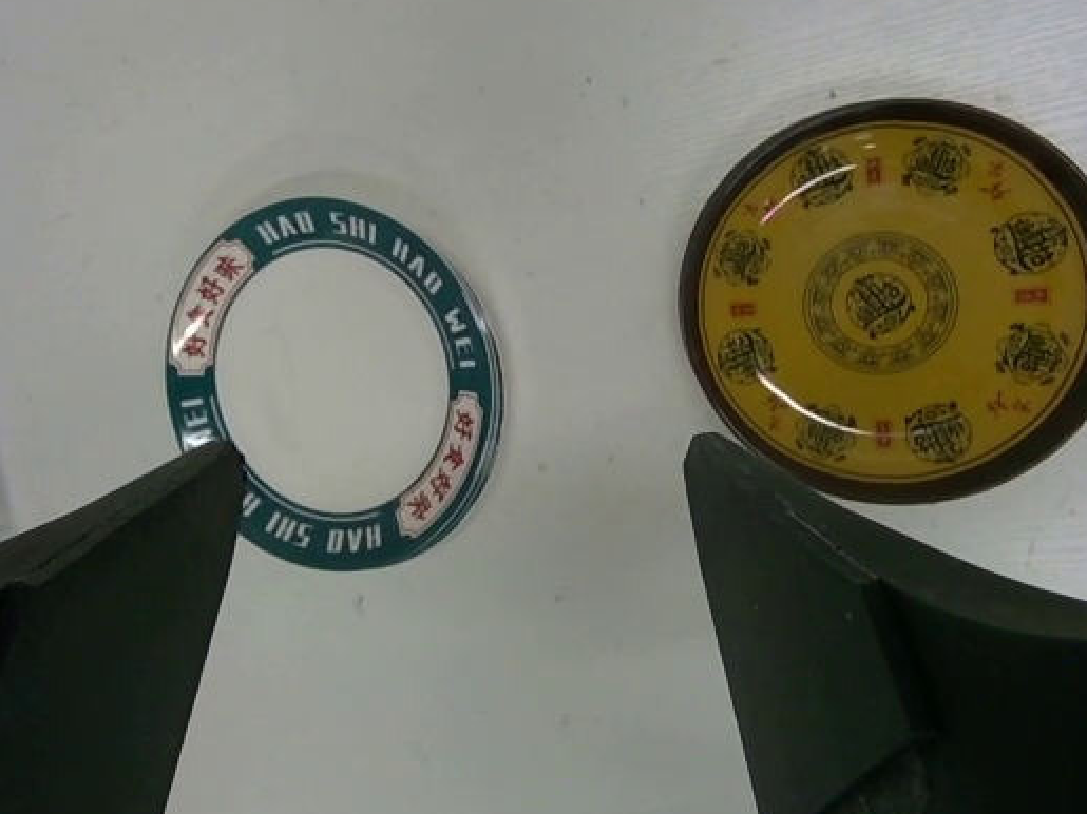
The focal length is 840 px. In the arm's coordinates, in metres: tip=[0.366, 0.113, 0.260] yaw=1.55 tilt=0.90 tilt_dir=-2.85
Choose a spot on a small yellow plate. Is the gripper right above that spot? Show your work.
Small yellow plate: at (904, 300)
Going straight down, the gripper lands at: (673, 371)
Gap right in the picture ≈ 0.090 m
Gap up in the picture ≈ 0.029 m
Picture right, in the arm's axes = (cos(yaw), sin(yaw)) = (cos(1.55), sin(1.55)) = (0.021, 1.000)
Picture up, in the arm's axes = (-sin(yaw), cos(yaw)) = (-1.000, 0.021)
Move = gap right × picture right + gap up × picture up = 0.090 × (0.021, 1.000) + 0.029 × (-1.000, 0.021) = (-0.027, 0.091) m
Goal = tip + move = (0.366, 0.113) + (-0.027, 0.091) = (0.339, 0.204) m
Length of the move = √((-0.027)² + 0.091²) = 0.095 m
Lined up (within 0.02 m)? 0.095 ≥ 0.02, so no
